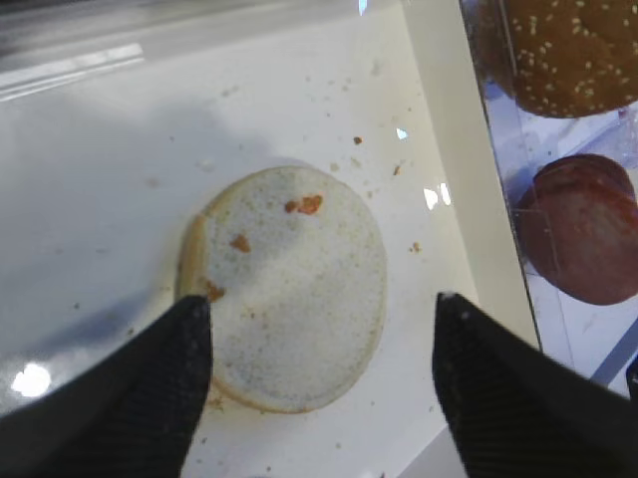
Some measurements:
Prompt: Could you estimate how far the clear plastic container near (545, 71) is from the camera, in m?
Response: The camera is 0.216 m from the clear plastic container near (545, 71).

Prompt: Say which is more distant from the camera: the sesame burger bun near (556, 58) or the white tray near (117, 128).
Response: The sesame burger bun, I'd say.

